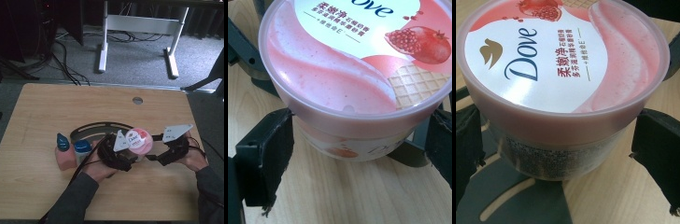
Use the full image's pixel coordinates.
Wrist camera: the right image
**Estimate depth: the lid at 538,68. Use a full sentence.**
The camera is separated from the lid at 538,68 by 7.4 cm.

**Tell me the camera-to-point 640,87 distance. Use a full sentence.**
The distance between the lens and point 640,87 is 7.6 cm.

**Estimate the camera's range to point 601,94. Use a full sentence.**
Relative to the camera, point 601,94 sits at a depth of 7.1 cm.

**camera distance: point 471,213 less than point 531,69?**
no

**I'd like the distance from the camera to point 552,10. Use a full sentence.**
Seen from the camera, point 552,10 lies at a depth of 9.5 cm.

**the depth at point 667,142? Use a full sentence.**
Point 667,142 has a depth from the camera of 8.1 cm.

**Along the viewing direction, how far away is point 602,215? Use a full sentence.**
Looking through the camera, point 602,215 is about 17.2 cm away.

